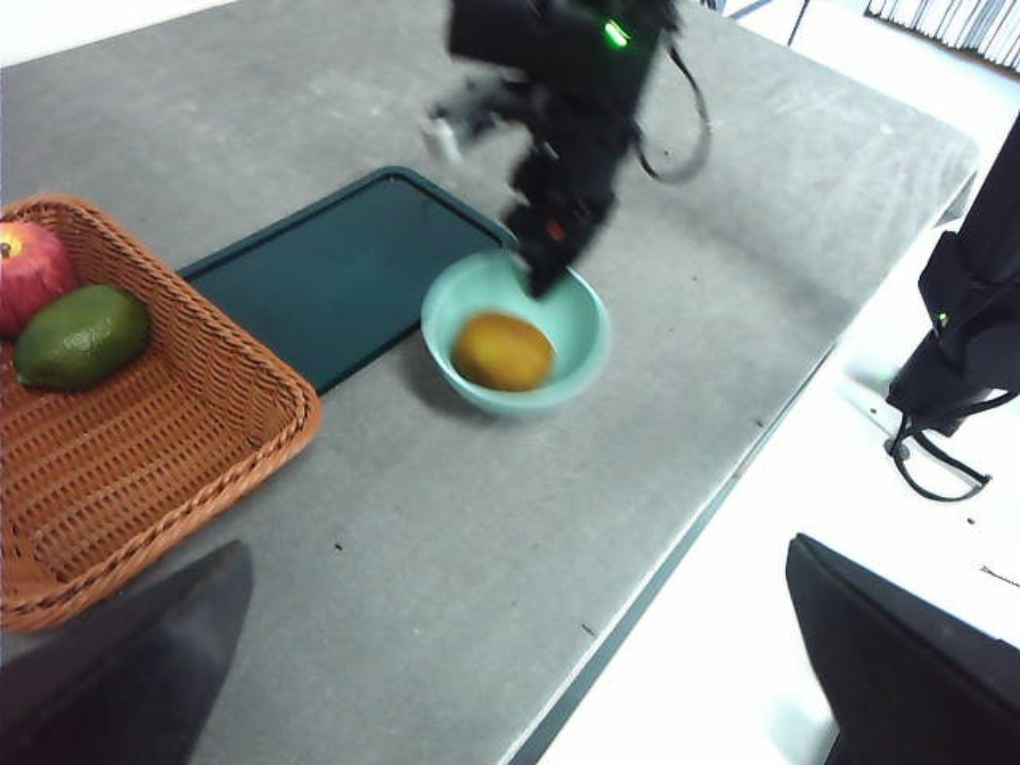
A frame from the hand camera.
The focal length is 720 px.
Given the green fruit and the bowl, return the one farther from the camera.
The bowl.

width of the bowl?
Around 12.7 cm.

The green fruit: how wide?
Around 5.4 cm.

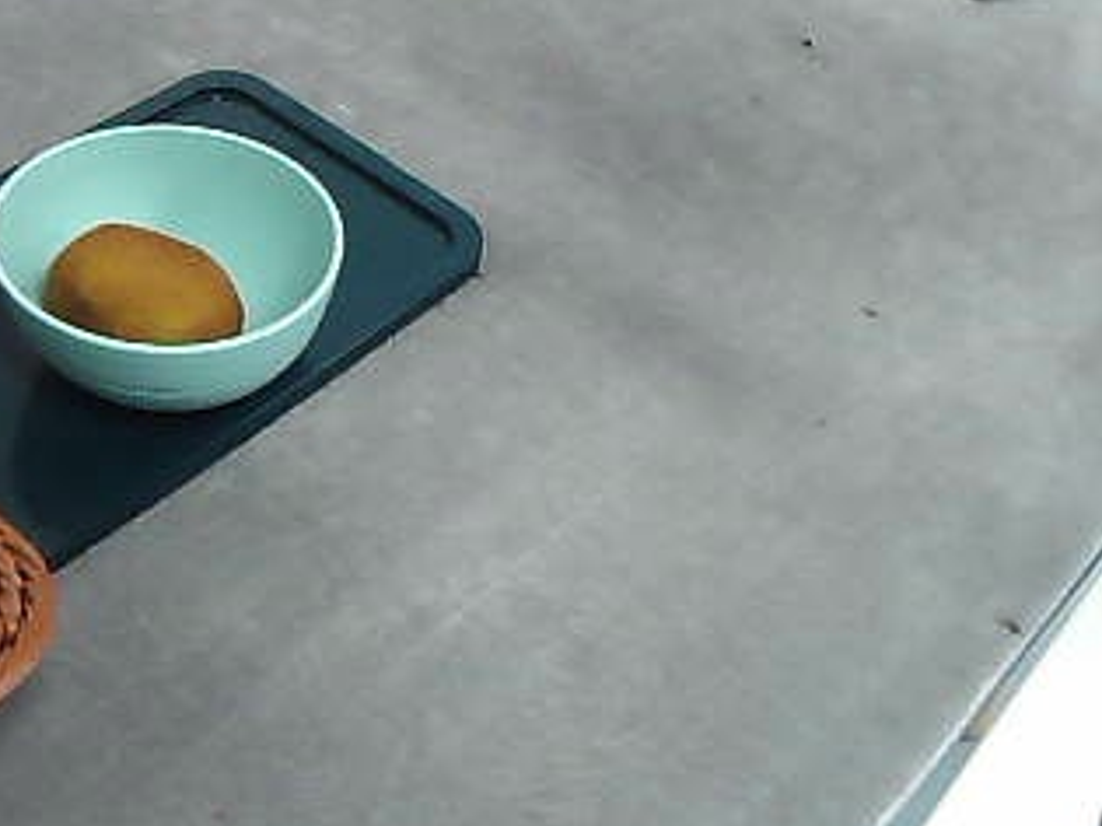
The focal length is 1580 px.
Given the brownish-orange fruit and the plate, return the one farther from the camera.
The plate.

